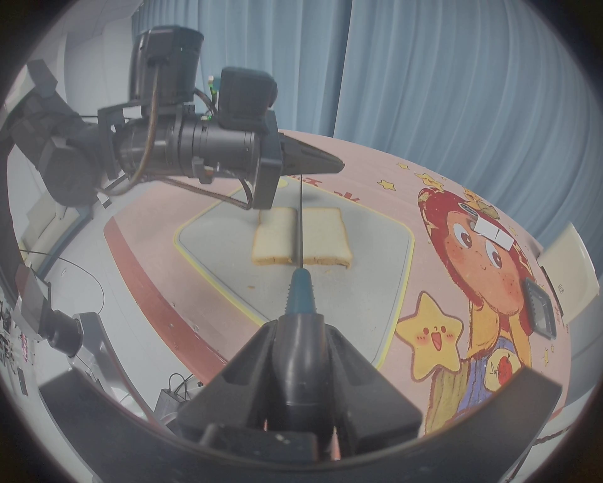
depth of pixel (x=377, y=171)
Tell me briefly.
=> Estimated at 32.0 centimeters.
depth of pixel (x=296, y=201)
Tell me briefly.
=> Estimated at 22.3 centimeters.
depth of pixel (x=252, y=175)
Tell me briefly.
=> Estimated at 11.8 centimeters.
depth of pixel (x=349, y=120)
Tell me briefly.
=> Estimated at 74.6 centimeters.
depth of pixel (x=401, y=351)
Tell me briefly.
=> Estimated at 10.8 centimeters.
